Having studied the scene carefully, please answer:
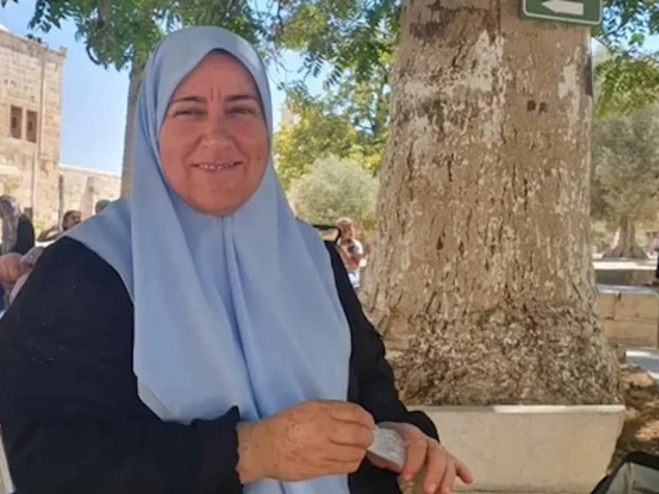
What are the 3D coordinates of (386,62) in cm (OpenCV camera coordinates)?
(70, -224, 1008)

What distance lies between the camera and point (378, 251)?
351 cm

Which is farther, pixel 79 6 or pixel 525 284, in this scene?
pixel 79 6

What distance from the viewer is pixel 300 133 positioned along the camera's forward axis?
2773cm

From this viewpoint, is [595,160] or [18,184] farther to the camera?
[18,184]

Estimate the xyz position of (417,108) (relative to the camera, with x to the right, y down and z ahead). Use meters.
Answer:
(0.36, -0.56, 3.38)

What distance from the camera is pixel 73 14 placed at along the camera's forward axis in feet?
16.2

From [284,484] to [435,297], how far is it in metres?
2.04

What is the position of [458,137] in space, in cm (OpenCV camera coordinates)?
(51, -43, 327)

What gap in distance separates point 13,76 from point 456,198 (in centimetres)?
3217

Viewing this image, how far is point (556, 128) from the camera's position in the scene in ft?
10.7

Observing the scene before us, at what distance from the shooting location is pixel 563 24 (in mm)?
3334

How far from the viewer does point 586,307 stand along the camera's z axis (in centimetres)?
334

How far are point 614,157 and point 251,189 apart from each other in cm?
2377

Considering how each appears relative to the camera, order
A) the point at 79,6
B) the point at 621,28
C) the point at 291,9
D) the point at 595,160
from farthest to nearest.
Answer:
the point at 595,160 → the point at 291,9 → the point at 621,28 → the point at 79,6

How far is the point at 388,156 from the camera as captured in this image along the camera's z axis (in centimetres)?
349

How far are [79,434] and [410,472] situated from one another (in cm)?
57

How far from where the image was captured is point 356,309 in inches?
65.6

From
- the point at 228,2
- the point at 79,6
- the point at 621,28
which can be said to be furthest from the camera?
the point at 621,28

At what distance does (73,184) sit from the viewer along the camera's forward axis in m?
35.7

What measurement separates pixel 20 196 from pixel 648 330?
98.1 ft

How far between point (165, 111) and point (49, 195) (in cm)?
3467

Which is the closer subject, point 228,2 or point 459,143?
point 459,143
